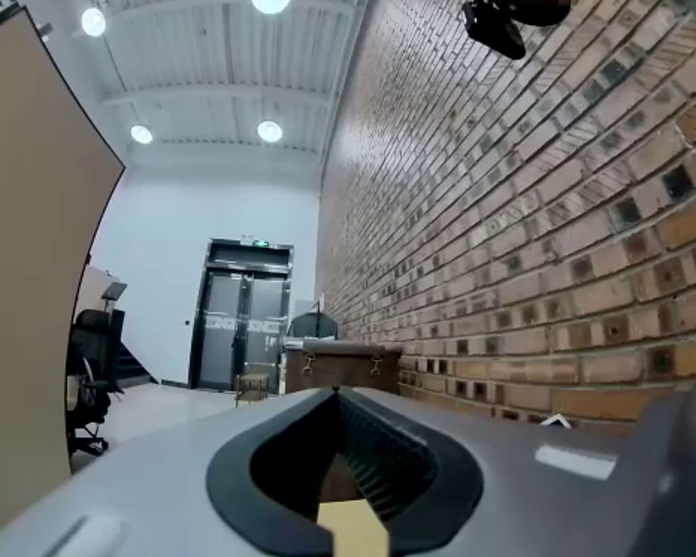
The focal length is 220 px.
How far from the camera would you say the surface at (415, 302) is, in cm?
Its depth is about 89.6 cm.
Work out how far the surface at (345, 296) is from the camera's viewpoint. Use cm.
Approximately 203.0 cm.
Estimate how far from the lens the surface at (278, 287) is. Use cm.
Its depth is about 451.5 cm.
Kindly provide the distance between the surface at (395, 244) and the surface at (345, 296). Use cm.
Roughly 99.1 cm.
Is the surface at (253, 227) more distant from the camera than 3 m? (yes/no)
Yes
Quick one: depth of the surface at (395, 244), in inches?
I'd say 44.7 in.
